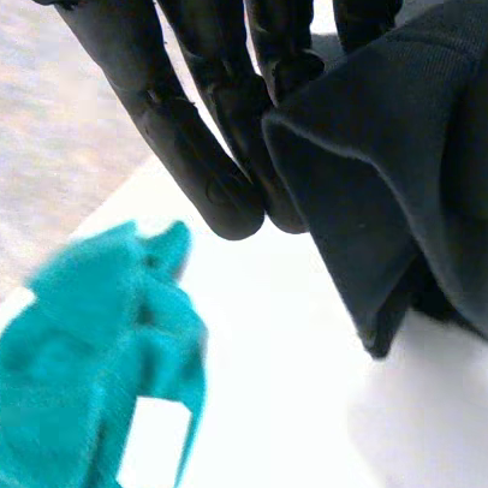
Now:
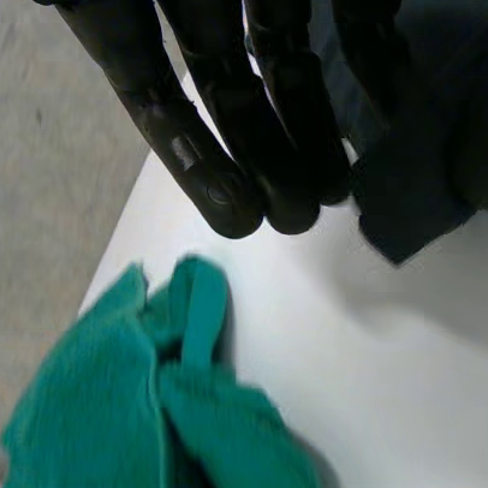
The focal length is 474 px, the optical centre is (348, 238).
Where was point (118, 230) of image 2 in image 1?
[125, 186]
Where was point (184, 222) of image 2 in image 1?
[177, 196]
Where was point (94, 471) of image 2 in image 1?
[83, 305]
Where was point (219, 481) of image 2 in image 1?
[154, 318]
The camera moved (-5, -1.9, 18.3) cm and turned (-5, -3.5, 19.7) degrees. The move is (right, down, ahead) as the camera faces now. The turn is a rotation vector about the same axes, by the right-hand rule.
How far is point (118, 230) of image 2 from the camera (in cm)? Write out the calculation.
Match in image 1: (125, 186)
Lens distortion: small
With the camera's turn undone = (125, 186) rotated by (5, 3.5, -19.7) degrees = (146, 219)
Parallax in x = 146 - 118 = 28 px
Pixels from centre = 146 - 348 = -202 px
Depth = (focal length * move right - pixels from centre * move ahead) / parallax = (474 * (-5) - (-202) * 18.3) / 28 = (-2370 - (-3696.6)) / 28 = 1326.6 / 28 = 47.4 cm
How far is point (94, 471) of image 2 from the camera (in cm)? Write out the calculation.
Match in image 1: (83, 305)
Lens distortion: small
With the camera's turn undone = (83, 305) rotated by (5, 3.5, -19.7) degrees = (152, 339)
Parallax in y = 339 - 471 = -132 px
Pixels from centre = 339 - 238 = 101 px
Depth = (focal length * move down - pixels from centre * move ahead) / parallax = (474 * (-1.9) - 101 * 18.3) / (-132) = (-900.6 - 1848.3) / (-132) = -2748.9 / (-132) = 20.8 cm
